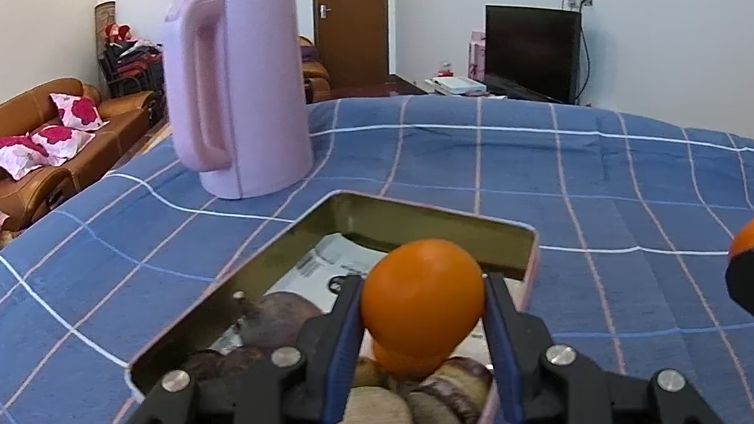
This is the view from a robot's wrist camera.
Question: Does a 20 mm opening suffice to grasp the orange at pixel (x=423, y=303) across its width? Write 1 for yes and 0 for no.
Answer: 0

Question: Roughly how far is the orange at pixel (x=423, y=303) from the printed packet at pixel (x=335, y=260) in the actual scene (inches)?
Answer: Approx. 7.1 in.

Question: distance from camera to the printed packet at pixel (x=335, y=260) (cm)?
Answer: Approx. 26.6 cm.

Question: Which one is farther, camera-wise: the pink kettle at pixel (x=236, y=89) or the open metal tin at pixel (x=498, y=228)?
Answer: The pink kettle.

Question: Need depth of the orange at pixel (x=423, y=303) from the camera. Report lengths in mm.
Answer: Approx. 98 mm.

